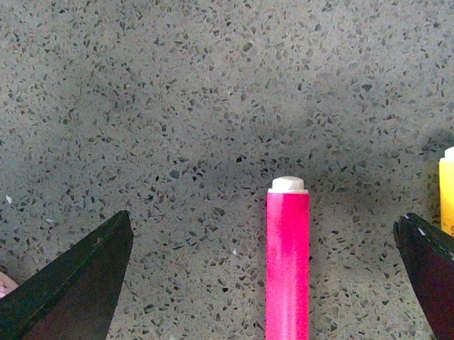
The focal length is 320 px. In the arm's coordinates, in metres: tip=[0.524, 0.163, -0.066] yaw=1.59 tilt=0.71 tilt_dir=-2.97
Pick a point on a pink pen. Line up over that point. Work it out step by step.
Pink pen: at (287, 267)
Going straight down, the gripper lands at: (260, 219)
Offset right in the image ≈ 0.010 m
Offset up in the image ≈ -0.016 m
Image right, in the arm's axes = (cos(yaw), sin(yaw)) = (cos(1.59), sin(1.59)) = (-0.019, 1.000)
Image up, in the arm's axes = (-sin(yaw), cos(yaw)) = (-1.000, -0.019)
Move = offset right × image right + offset up × image up = 0.010 × (-0.019, 1.000) + (-0.016) × (-1.000, -0.019) = (0.016, 0.010) m
Goal = tip + move = (0.524, 0.163) + (0.016, 0.010) = (0.540, 0.173) m
Distance to move = √(0.016² + 0.010²) = 0.019 m
Lined up before the move (within 0.02 m)? 0.019 < 0.02, so yes
